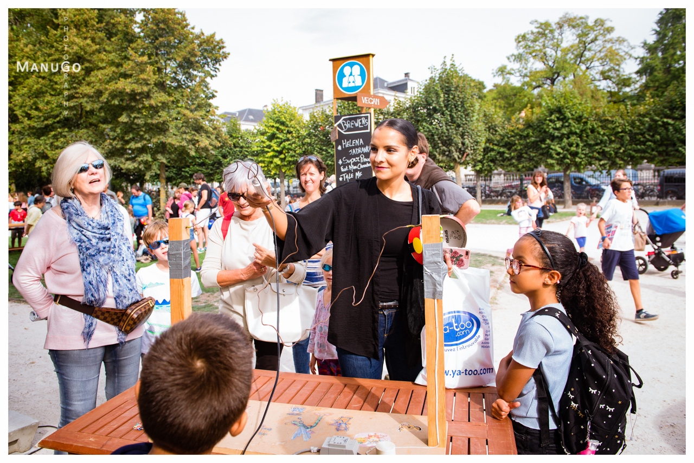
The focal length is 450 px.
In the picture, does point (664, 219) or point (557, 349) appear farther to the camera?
point (664, 219)

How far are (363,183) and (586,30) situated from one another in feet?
132

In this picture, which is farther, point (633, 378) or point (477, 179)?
point (477, 179)

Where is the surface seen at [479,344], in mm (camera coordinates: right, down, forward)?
(616, 525, 2072)

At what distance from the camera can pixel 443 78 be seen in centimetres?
2325

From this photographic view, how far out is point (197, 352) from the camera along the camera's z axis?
3.83 feet

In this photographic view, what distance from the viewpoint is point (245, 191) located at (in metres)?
2.11

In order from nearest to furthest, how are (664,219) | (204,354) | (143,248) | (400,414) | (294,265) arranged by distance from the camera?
(204,354) < (400,414) < (294,265) < (664,219) < (143,248)

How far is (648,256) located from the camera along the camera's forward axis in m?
7.87

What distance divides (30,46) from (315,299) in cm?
2212

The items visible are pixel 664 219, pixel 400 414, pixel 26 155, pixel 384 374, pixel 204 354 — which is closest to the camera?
pixel 204 354

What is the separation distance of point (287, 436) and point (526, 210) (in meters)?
8.06

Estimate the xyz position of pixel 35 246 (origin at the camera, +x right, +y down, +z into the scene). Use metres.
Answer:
(-1.54, 0.07, 2.20)

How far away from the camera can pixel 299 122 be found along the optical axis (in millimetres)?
33875

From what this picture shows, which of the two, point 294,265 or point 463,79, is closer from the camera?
point 294,265

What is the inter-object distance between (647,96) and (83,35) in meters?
30.1

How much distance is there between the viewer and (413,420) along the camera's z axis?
1733mm

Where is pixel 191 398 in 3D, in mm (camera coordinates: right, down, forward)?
(-398, 427, 1139)

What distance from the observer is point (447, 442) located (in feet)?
5.32

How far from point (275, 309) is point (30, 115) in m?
25.9

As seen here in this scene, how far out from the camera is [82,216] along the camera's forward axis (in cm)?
228

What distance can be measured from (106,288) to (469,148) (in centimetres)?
2320

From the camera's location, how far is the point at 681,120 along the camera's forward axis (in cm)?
2144
